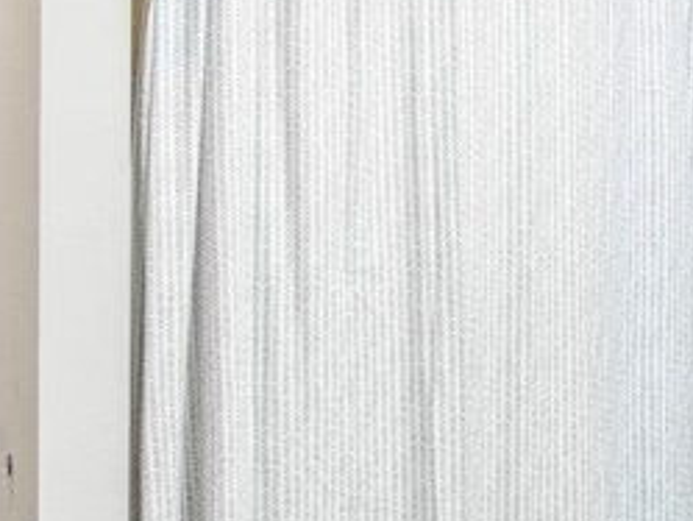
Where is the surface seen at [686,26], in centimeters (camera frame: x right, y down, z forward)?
(72, -51, 206)

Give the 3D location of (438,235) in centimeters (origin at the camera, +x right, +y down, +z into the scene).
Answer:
(16, -5, 175)

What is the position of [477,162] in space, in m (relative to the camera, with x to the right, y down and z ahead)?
(0.24, -0.18, 1.78)

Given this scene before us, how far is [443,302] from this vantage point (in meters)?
1.77

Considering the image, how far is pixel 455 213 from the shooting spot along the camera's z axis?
176 cm

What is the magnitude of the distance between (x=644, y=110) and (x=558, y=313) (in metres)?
0.47

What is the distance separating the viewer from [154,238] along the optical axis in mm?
1498

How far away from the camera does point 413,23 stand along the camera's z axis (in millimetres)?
1686

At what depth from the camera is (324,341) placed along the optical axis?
5.45 feet

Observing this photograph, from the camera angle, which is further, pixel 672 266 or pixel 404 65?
pixel 672 266

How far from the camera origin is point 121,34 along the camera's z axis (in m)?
1.41

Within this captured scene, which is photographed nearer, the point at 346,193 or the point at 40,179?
the point at 40,179

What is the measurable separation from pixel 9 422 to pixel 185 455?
1.00ft

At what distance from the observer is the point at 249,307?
5.20 ft

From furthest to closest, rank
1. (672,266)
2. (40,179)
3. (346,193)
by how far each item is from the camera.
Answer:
(672,266) > (346,193) > (40,179)

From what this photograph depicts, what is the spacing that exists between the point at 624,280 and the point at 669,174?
255mm

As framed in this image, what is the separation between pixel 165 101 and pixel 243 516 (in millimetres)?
684

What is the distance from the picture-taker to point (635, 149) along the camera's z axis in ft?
6.54

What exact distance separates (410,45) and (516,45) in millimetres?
231

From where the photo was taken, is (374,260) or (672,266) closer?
(374,260)

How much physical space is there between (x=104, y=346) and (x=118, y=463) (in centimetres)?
18

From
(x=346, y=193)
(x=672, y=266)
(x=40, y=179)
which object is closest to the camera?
(x=40, y=179)

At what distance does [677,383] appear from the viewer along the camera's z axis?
2.11 meters
